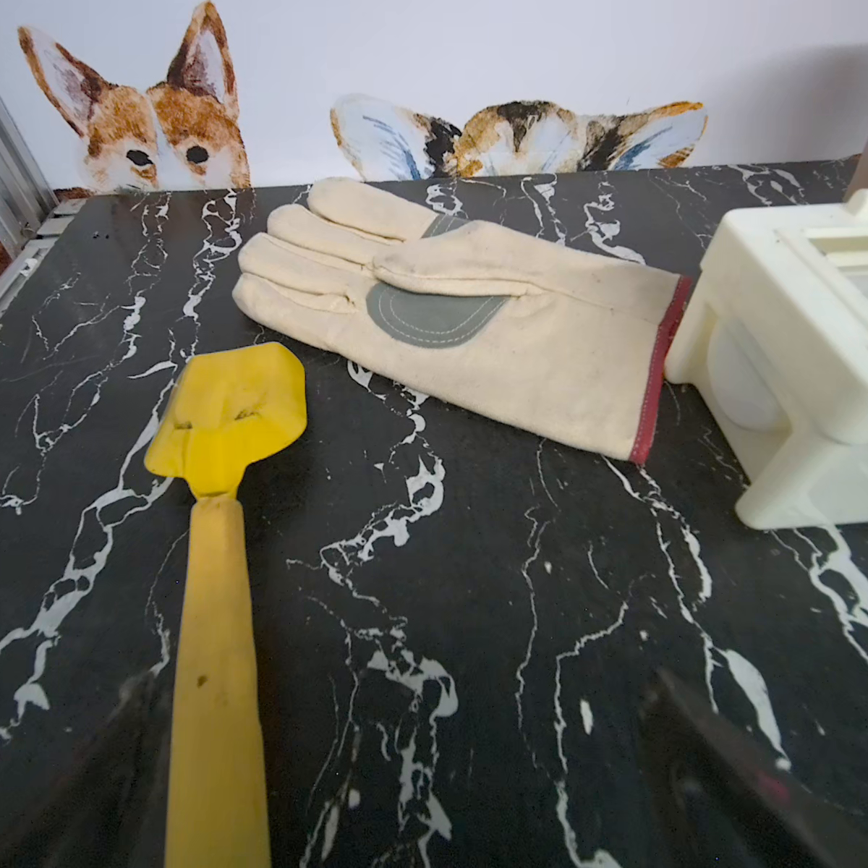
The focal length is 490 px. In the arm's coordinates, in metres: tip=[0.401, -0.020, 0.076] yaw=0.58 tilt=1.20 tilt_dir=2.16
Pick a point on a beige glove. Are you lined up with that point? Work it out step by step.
Beige glove: at (518, 327)
Where the gripper would land if lowered straight down: (409, 765)
Error right in the image ≈ 0.058 m
Error up in the image ≈ 0.177 m
Image right, in the arm's axes = (cos(yaw), sin(yaw)) = (cos(0.58), sin(0.58)) = (0.836, 0.548)
Image up, in the arm's axes = (-sin(yaw), cos(yaw)) = (-0.548, 0.836)
Move = error right · image right + error up · image up = 0.058 · (0.836, 0.548) + 0.177 · (-0.548, 0.836) = (-0.049, 0.180) m
Goal = tip + move = (0.401, -0.020) + (-0.049, 0.180) = (0.352, 0.160) m
Distance to move = √((-0.049)² + 0.180²) = 0.187 m
Lined up (within 0.02 m)? 0.187 ≥ 0.02, so no
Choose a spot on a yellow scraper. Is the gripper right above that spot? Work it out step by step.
Yellow scraper: at (233, 417)
Where the gripper would land if lowered straight down: (409, 765)
Error right in the image ≈ -0.067 m
Error up in the image ≈ 0.102 m
Image right, in the arm's axes = (cos(yaw), sin(yaw)) = (cos(0.58), sin(0.58)) = (0.836, 0.548)
Image up, in the arm's axes = (-sin(yaw), cos(yaw)) = (-0.548, 0.836)
Move = error right · image right + error up · image up = -0.067 · (0.836, 0.548) + 0.102 · (-0.548, 0.836) = (-0.112, 0.049) m
Goal = tip + move = (0.401, -0.020) + (-0.112, 0.049) = (0.289, 0.029) m
Distance to move = √((-0.112)² + 0.049²) = 0.122 m
Lined up (within 0.02 m)? 0.122 ≥ 0.02, so no
